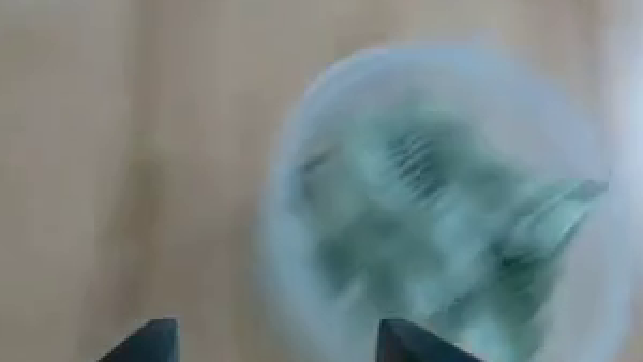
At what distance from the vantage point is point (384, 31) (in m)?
0.321

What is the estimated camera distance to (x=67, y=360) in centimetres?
21.9

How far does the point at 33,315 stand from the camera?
221 millimetres

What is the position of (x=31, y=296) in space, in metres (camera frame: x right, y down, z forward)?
(-0.098, 0.039, 0.223)

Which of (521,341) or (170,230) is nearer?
(521,341)

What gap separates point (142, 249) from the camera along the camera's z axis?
243mm

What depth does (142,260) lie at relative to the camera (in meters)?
0.242

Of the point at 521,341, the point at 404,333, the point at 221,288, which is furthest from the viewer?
the point at 221,288

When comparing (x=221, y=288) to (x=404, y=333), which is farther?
(x=221, y=288)

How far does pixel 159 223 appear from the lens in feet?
0.818

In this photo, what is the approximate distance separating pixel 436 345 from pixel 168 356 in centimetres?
3.6

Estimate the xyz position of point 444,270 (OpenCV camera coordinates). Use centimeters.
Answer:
(3.2, 2.4, 19.2)

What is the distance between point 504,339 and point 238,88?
15.0 centimetres

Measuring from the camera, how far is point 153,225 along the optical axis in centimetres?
24.8

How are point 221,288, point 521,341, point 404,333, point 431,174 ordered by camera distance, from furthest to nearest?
point 221,288 → point 431,174 → point 521,341 → point 404,333

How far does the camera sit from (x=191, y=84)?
27.7 cm

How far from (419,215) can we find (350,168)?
0.024m

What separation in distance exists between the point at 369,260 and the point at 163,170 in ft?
0.331

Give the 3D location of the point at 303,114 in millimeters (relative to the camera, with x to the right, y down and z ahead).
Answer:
(-6, -18, 197)

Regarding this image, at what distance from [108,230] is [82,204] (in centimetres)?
1.3

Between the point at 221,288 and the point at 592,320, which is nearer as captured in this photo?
the point at 592,320

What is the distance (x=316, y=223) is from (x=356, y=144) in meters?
0.030

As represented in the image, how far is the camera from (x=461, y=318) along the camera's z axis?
0.186 metres
